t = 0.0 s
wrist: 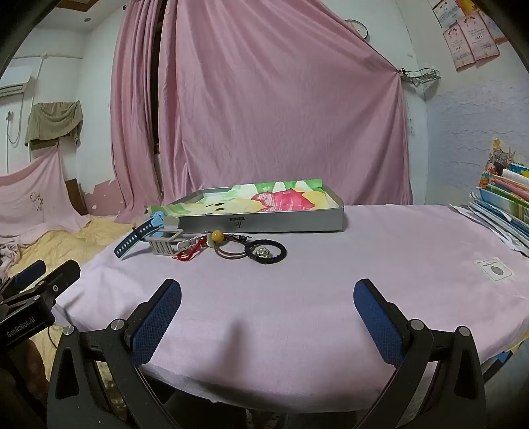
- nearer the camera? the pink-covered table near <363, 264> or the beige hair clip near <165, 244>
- the pink-covered table
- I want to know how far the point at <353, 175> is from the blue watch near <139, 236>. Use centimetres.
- 108.9 centimetres
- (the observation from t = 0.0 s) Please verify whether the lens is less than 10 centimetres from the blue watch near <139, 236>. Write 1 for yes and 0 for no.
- 0
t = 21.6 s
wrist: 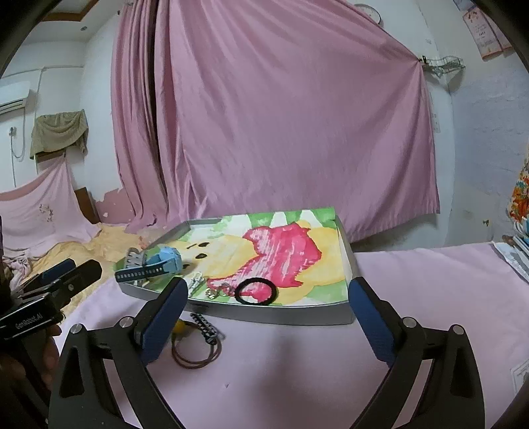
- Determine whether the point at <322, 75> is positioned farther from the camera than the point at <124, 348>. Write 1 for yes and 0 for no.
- 1
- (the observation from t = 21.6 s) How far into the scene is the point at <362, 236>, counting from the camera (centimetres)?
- 98.2 centimetres
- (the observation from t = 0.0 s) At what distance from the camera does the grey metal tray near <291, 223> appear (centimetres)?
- 30.2 centimetres
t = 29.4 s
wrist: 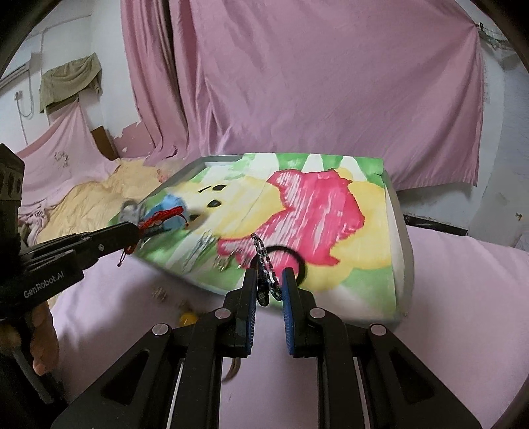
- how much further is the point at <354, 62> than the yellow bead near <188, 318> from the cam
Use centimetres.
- 43.6 centimetres
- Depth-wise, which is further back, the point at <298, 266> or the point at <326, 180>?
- the point at <326, 180>
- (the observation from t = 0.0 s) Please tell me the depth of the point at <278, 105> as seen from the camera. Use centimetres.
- 102.2 centimetres
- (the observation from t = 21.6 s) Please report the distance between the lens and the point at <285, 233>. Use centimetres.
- 38.3 centimetres
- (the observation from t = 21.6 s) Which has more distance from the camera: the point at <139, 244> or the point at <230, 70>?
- the point at <139, 244>
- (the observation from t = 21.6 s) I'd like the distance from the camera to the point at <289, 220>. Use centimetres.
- 40.3 centimetres
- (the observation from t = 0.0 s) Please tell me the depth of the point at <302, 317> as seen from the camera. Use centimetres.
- 15.6 centimetres
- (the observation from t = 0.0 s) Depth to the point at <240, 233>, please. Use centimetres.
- 32.1 centimetres
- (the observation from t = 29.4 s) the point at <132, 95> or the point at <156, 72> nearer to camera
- the point at <156, 72>
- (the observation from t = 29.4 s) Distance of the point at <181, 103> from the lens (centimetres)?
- 115.0 centimetres
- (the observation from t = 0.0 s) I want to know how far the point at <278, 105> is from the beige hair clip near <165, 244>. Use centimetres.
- 105.7 centimetres
